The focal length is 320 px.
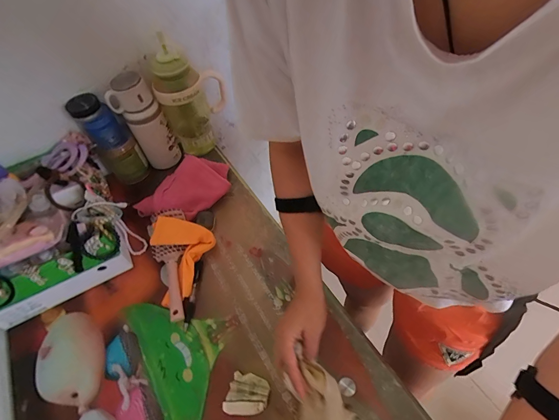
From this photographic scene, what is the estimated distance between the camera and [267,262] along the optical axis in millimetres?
621

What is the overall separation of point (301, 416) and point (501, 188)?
0.415 m

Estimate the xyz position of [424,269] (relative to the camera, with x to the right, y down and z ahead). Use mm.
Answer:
(145, 59, 318)

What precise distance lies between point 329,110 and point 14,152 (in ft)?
2.649

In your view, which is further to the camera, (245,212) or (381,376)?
(245,212)

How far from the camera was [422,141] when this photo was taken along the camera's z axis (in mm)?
238

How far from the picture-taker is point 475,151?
0.206 meters

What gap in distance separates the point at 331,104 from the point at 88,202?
0.482 meters

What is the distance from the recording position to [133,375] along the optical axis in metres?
0.517

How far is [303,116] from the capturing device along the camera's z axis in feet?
0.926

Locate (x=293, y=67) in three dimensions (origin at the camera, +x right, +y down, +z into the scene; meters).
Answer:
(0.011, -0.113, 0.253)

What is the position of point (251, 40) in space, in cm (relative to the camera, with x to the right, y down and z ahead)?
(-2.3, -13.9, 26.3)

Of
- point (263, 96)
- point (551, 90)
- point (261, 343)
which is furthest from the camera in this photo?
point (261, 343)

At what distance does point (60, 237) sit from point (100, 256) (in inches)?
2.72

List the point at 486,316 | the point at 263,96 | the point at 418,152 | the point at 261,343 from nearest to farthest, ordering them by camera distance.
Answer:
the point at 418,152, the point at 263,96, the point at 486,316, the point at 261,343

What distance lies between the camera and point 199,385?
1.650ft

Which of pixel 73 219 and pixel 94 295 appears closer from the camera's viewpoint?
pixel 73 219

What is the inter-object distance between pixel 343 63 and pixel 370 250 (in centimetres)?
20.8

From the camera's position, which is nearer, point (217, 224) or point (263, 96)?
point (263, 96)

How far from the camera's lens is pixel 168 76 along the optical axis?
2.093 feet

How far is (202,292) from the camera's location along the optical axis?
59.2cm

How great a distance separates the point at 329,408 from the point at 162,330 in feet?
0.999

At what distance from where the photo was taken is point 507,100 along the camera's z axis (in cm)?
17.6
